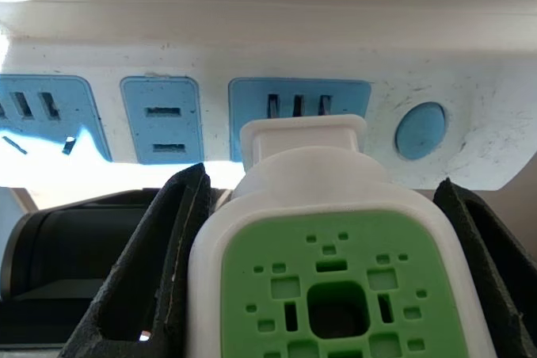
Question: Sweeping the round button located at (420, 130) farther from the power strip: fingers go on which side of the round button located at (420, 130), left or right, in the camera view?
Answer: left

Question: Interpolating halfway from the round button located at (420, 130) toward the power strip, is the new point to the right or left of where you started?
Answer: left

Question: With image rows numbered from the top starting at zero, is the row number of the power strip larger than that of the round button located at (420, 130)?
Answer: no

